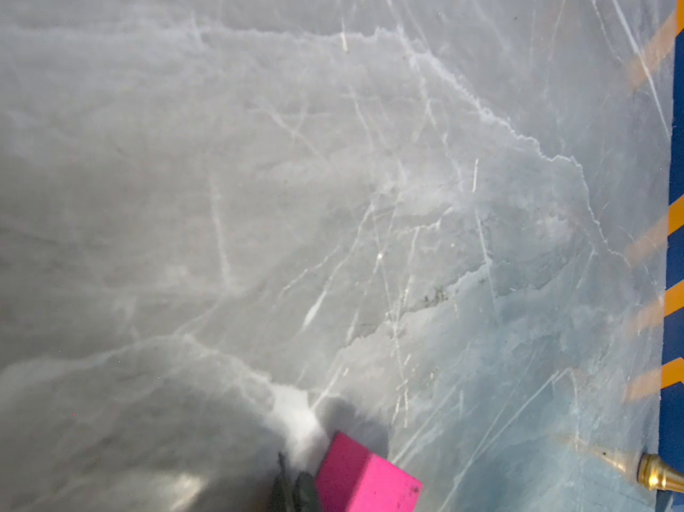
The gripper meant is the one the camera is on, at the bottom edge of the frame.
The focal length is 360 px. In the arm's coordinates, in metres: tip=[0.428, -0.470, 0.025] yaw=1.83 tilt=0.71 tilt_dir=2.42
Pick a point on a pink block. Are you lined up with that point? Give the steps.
Pink block: at (367, 507)
Spot straight below the gripper: (285, 482)
Gap right in the picture ≈ 0.018 m
Gap up in the picture ≈ -0.006 m
Picture right, in the arm's axes = (cos(yaw), sin(yaw)) = (cos(1.83), sin(1.83)) = (-0.256, 0.967)
Picture up, in the arm's axes = (-sin(yaw), cos(yaw)) = (-0.967, -0.256)
Move = gap right * picture right + gap up * picture up = 0.018 * (-0.256, 0.967) + (-0.006) * (-0.967, -0.256) = (0.001, 0.019) m
Target = tip + move = (0.428, -0.470) + (0.001, 0.019) = (0.429, -0.451) m
Length of the move = sqrt(0.001^2 + 0.019^2) = 0.019 m
Lined up (within 0.02 m)? 0.019 < 0.02, so yes
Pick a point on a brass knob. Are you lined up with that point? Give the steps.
Brass knob: at (661, 477)
Spot straight below the gripper: (285, 482)
Gap right in the picture ≈ 0.383 m
Gap up in the picture ≈ -0.127 m
Picture right, in the arm's axes = (cos(yaw), sin(yaw)) = (cos(1.83), sin(1.83)) = (-0.256, 0.967)
Picture up, in the arm's axes = (-sin(yaw), cos(yaw)) = (-0.967, -0.256)
Move = gap right * picture right + gap up * picture up = 0.383 * (-0.256, 0.967) + (-0.127) * (-0.967, -0.256) = (0.025, 0.403) m
Target = tip + move = (0.428, -0.470) + (0.025, 0.403) = (0.453, -0.067) m
Length of the move = sqrt(0.025^2 + 0.403^2) = 0.404 m
Lined up (within 0.02 m)? 0.404 >= 0.02, so no
